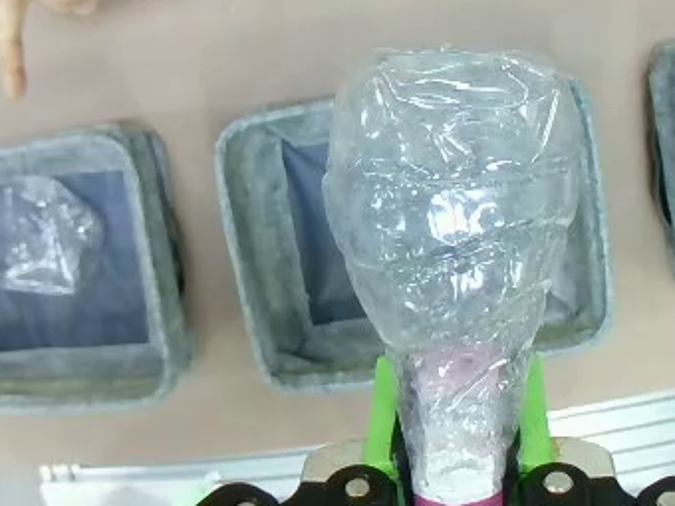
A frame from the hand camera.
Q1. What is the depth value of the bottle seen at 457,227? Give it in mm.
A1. Around 107mm.

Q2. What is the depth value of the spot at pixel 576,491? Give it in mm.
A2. Around 102mm.

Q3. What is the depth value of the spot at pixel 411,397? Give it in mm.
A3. Around 112mm.

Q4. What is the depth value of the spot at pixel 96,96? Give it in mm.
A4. Around 608mm.

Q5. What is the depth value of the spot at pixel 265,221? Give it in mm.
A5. Around 603mm.

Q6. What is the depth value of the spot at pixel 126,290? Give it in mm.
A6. Around 638mm.

